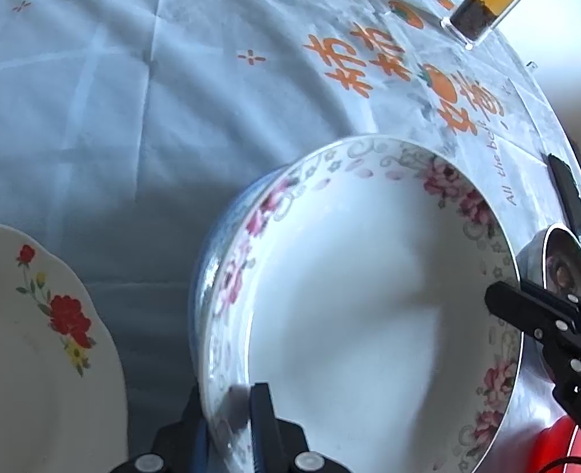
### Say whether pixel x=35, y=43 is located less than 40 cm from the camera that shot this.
yes

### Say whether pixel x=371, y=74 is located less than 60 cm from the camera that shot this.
yes

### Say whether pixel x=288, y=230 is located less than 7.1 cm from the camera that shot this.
no

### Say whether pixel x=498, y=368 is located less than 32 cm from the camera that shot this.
yes

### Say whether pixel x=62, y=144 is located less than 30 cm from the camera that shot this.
yes

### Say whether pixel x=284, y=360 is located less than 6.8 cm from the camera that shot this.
no

